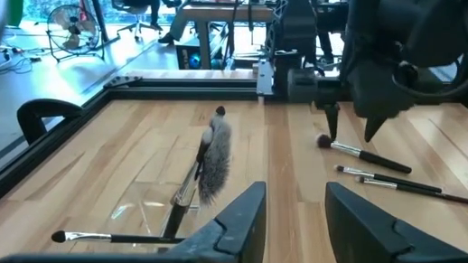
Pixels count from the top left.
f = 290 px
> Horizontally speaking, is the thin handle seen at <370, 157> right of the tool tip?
Yes
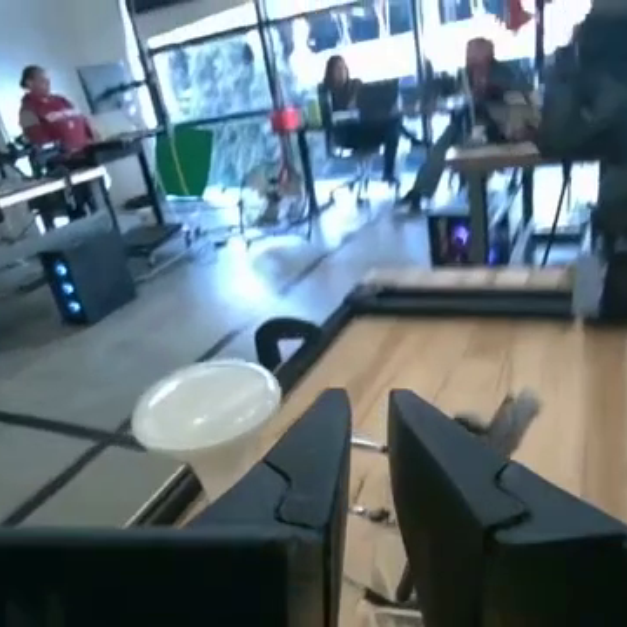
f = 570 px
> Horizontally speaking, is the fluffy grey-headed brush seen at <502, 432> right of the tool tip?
Yes
